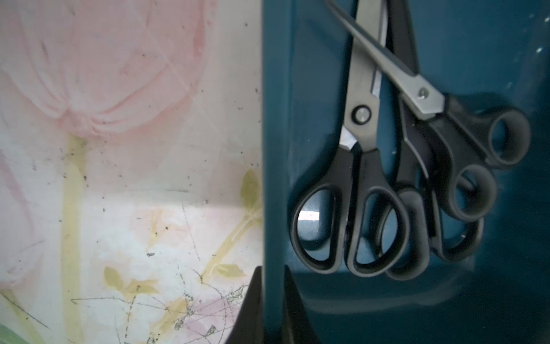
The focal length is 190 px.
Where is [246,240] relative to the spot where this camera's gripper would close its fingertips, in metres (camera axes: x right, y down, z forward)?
(-0.018, -0.004, 0.038)

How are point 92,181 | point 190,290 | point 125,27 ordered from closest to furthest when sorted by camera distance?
point 125,27, point 92,181, point 190,290

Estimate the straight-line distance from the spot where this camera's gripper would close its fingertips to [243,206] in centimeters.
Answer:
4.6

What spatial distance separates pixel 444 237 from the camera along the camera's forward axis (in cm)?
13.1

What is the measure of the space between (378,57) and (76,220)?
200mm

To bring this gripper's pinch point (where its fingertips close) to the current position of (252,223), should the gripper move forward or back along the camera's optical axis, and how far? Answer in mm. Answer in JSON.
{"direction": "forward", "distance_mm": 35}

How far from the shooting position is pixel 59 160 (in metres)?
0.114

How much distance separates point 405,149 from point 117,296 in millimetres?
218

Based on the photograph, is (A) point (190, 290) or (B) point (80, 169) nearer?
(B) point (80, 169)

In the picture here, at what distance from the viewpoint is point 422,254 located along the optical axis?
0.122 m

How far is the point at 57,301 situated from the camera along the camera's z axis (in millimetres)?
141

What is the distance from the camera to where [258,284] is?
0.261 ft

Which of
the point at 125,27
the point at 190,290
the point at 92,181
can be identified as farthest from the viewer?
the point at 190,290

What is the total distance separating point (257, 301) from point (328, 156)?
79 mm

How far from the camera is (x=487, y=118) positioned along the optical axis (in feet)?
0.324

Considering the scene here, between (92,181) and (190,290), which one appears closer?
(92,181)

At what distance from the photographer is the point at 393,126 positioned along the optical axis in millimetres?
112

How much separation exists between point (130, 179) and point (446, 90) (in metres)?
0.190

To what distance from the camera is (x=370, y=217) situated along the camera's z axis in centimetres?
12.7

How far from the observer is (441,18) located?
98 mm

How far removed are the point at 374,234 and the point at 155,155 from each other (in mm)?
146

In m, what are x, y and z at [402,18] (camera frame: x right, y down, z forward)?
(0.063, -0.068, 0.093)

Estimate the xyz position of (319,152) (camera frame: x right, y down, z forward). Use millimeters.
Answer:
(28, -9, 115)

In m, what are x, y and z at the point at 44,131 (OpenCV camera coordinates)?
(-0.129, -0.020, 0.109)

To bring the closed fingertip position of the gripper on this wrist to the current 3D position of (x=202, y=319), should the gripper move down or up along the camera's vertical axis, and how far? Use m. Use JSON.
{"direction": "down", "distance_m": 0.061}

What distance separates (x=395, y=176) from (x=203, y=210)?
122 millimetres
